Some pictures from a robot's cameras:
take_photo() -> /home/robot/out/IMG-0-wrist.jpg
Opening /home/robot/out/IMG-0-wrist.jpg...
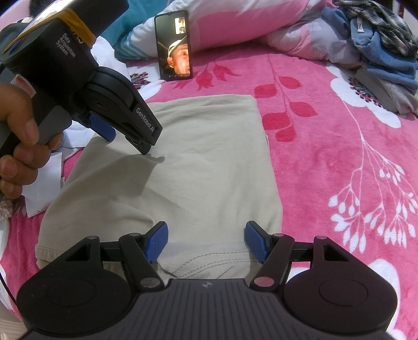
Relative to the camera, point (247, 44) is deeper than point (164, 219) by 28 cm.
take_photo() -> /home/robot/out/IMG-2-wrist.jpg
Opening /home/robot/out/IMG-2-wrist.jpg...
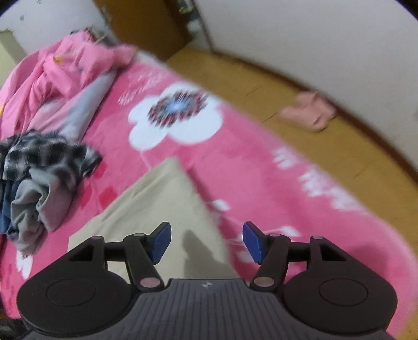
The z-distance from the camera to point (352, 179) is 64 cm.
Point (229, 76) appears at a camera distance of 131 cm.
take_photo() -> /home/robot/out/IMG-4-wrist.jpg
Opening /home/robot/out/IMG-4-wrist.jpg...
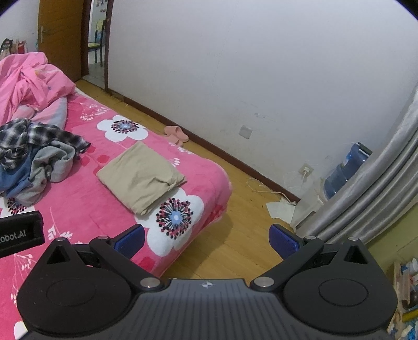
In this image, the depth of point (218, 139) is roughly 151 cm.
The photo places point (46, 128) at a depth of 51 cm.
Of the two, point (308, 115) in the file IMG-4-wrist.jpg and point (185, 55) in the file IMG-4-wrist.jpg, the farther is point (185, 55) in the file IMG-4-wrist.jpg.
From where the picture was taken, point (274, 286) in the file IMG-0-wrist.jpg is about 5 cm away.
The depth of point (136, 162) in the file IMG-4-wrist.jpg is 65 cm.
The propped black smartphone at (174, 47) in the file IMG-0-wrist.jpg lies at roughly 33 cm from the camera.
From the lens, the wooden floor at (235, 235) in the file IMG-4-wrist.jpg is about 113 cm away.
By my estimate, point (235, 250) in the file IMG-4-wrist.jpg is 106 cm from the camera.
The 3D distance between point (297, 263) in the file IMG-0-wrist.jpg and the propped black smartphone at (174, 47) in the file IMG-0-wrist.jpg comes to 42 cm.
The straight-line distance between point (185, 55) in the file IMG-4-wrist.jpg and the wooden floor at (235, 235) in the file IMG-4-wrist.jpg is 129 cm.
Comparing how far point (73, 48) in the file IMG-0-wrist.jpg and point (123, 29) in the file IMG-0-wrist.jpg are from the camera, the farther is point (123, 29) in the file IMG-0-wrist.jpg.
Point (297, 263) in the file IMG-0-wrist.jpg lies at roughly 14 cm from the camera.
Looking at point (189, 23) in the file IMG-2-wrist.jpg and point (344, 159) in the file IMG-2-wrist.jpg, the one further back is point (189, 23) in the file IMG-2-wrist.jpg.
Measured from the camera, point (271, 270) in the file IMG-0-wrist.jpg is 6 cm away.
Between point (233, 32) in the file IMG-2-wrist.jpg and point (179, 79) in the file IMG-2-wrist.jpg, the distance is 106 cm.
